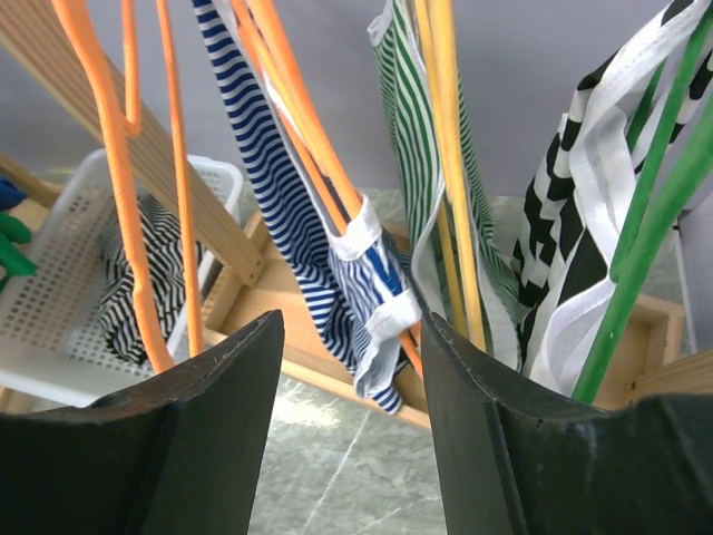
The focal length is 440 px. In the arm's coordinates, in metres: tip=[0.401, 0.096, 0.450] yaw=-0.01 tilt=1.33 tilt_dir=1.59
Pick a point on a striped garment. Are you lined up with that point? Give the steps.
Striped garment: at (580, 192)
Spot straight below the gripper: (407, 434)
Gap right in the image ≈ 0.118 m
Gap up in the image ≈ 0.098 m
Image right, in the arm's axes = (cos(yaw), sin(yaw)) = (cos(-0.01), sin(-0.01)) = (1.000, -0.010)
Image up, in the arm's axes = (-sin(yaw), cos(yaw)) = (0.010, 1.000)
Move = gap right × image right + gap up × image up = 0.118 × (1.000, -0.010) + 0.098 × (0.010, 1.000) = (0.119, 0.097) m
Target = tip + move = (0.401, 0.096) + (0.119, 0.097) = (0.520, 0.193) m
Distance to move = √(0.119² + 0.097²) = 0.154 m
Lined up (within 0.02 m)? 0.154 ≥ 0.02, so no
